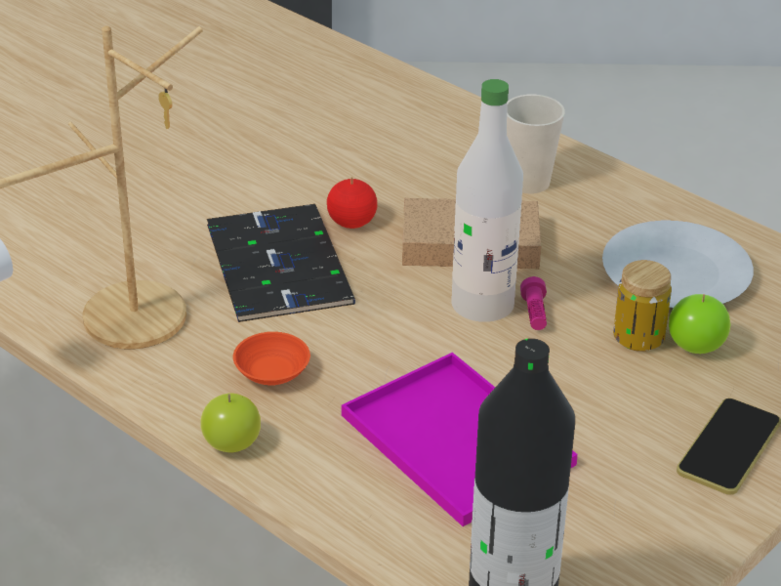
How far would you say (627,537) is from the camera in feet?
5.72

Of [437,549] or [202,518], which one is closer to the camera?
[437,549]

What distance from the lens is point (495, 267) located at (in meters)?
1.98

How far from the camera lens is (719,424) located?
1.87m

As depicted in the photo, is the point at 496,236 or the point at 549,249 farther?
the point at 549,249

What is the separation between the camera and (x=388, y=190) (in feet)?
7.37

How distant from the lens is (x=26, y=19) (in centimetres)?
261.4

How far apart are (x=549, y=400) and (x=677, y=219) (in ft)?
2.50

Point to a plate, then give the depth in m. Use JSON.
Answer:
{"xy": [685, 257], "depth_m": 2.129}

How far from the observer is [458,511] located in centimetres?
174.7

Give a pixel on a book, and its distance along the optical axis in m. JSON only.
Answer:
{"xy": [279, 263], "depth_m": 2.099}

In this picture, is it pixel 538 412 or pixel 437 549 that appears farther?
pixel 437 549

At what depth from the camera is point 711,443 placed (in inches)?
72.68

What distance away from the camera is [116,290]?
6.702ft

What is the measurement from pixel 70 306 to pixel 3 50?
0.65 meters

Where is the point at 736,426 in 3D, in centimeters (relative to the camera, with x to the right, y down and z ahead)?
(38.1, 14.7, 187.0)

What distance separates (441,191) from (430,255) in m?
0.17

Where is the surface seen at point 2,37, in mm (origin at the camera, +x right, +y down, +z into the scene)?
(-586, -386, 2567)

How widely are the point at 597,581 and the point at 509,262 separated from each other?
1.446ft
